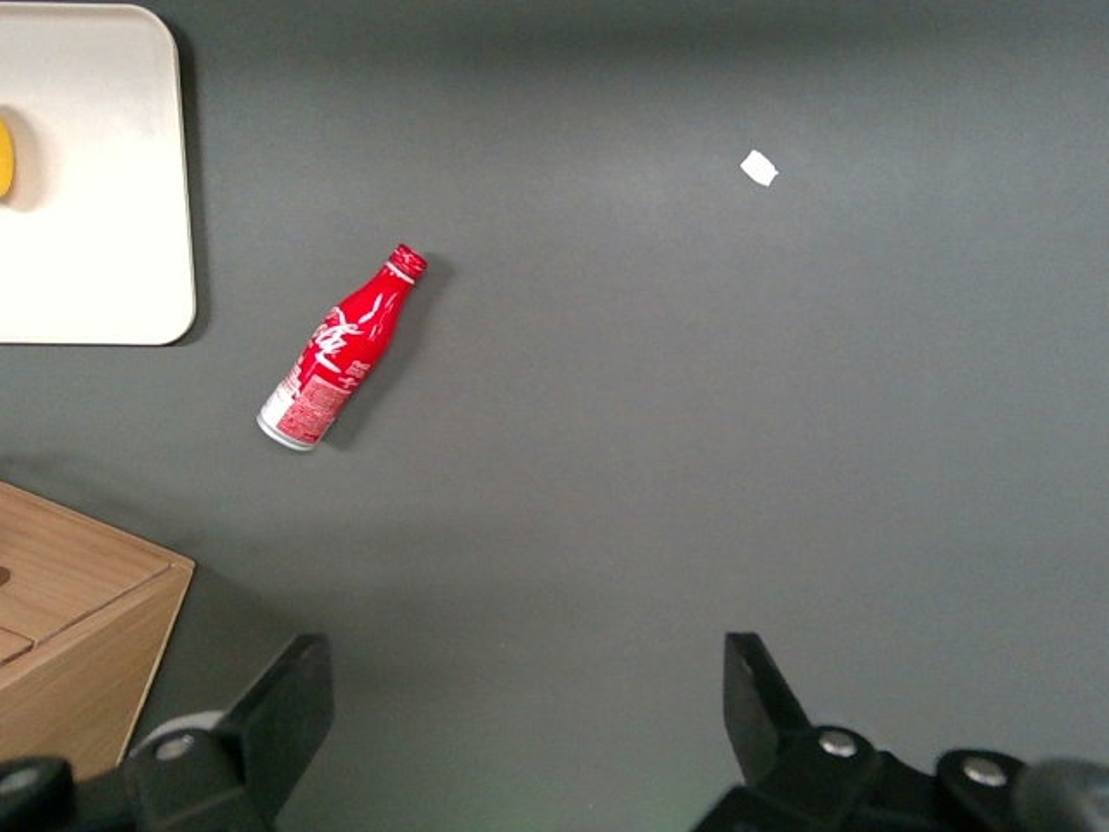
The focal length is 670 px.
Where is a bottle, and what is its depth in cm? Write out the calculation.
Position in the image: (349, 345)
Opposite edges: (276, 441), (416, 254)
Size in pixels = √((416 - 276)² + (441 - 254)²) = 234 px
Physical size ≈ 18.8 cm
Depth = focal length × physical size / size in pixels = 670 × 18.8 / 234 = 53.8 cm
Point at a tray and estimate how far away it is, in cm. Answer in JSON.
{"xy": [94, 212], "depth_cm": 55.7}
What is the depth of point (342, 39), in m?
0.538
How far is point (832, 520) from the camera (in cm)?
59.1
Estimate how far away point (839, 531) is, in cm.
59.2
